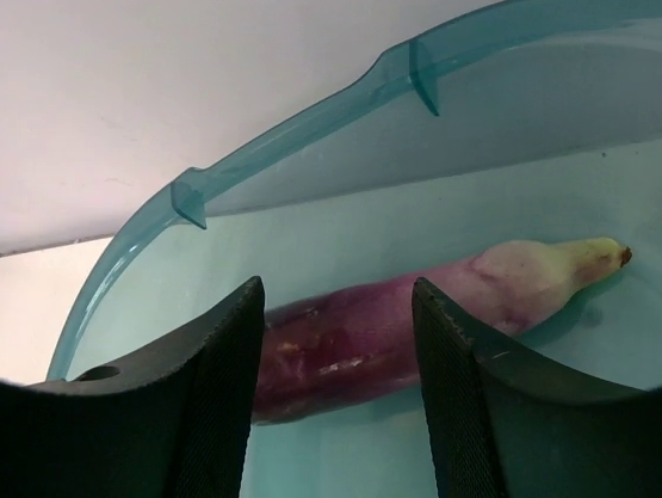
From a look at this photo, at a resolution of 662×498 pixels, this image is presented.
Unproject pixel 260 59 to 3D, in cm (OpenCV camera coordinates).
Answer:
(-2.6, -7.0, 17.1)

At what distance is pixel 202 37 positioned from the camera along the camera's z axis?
0.536 feet

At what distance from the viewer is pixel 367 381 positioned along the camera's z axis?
0.151 metres

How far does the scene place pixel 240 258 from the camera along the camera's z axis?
0.857ft

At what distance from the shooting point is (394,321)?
0.149 metres

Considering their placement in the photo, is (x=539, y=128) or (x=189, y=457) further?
(x=539, y=128)

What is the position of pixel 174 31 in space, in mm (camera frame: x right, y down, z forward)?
(-55, -76, 162)

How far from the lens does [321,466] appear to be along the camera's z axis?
0.667 feet

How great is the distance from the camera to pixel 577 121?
164mm

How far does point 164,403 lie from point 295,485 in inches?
6.18

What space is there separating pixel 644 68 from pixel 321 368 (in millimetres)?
143

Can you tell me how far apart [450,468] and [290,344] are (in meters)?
0.071

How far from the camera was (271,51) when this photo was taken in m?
0.167

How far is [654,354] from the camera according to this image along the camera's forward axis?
5.72 inches

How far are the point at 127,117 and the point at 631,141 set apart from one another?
207 millimetres

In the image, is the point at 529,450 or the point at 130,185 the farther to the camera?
the point at 130,185

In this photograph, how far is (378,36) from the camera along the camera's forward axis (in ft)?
0.507

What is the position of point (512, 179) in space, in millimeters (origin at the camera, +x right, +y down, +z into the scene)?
(71, -28, 183)

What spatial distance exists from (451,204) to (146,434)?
157mm

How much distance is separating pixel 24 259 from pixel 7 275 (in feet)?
0.120

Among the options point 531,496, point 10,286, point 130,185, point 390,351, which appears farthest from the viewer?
point 10,286

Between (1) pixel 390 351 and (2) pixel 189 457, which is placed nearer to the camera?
(2) pixel 189 457

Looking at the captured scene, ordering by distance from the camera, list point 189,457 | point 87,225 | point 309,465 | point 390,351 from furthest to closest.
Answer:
1. point 87,225
2. point 309,465
3. point 390,351
4. point 189,457
